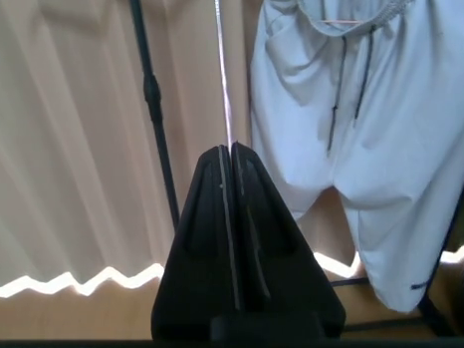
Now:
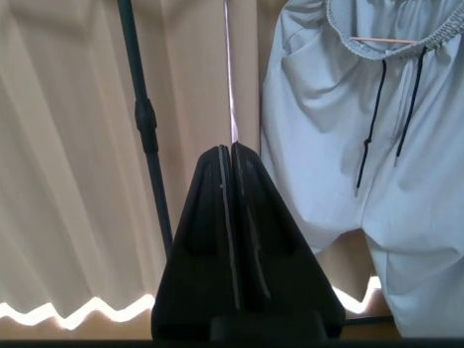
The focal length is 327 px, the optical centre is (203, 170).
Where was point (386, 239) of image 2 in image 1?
[354, 193]
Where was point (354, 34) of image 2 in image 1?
[324, 18]
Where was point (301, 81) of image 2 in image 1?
[281, 60]
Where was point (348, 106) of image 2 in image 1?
[321, 80]
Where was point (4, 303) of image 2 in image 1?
[26, 276]
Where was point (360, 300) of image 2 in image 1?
[348, 265]
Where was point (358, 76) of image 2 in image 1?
[328, 53]
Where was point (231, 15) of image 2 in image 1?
[221, 6]
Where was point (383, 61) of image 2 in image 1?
[344, 38]
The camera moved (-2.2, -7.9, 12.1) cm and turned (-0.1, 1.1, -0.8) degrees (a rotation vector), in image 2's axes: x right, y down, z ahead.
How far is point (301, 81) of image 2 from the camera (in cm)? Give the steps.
Match in image 1: (281, 60)
Lens distortion: small
Corrected for the turn = (281, 60) rotated by (0.1, -1.1, 0.8) degrees = (276, 61)
Shift in x = 276 - 301 = -25 px
Pixels from centre = 276 - 203 = 73 px
Depth = (focal length * move right - pixels from centre * move ahead) / shift = (327 * (-2.2) - 73 * 12.1) / (-25) = (-719.4 - 883.3) / (-25) = -1602.7 / (-25) = 64.1 cm
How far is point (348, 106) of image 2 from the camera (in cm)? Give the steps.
Match in image 1: (321, 80)
Lens distortion: small
Corrected for the turn = (321, 80) rotated by (0.1, -1.1, 0.8) degrees = (315, 82)
Shift in x = 315 - 348 = -33 px
Pixels from centre = 315 - 203 = 112 px
Depth = (focal length * move right - pixels from centre * move ahead) / shift = (327 * (-2.2) - 112 * 12.1) / (-33) = (-719.4 - 1355.2) / (-33) = -2074.6 / (-33) = 62.9 cm
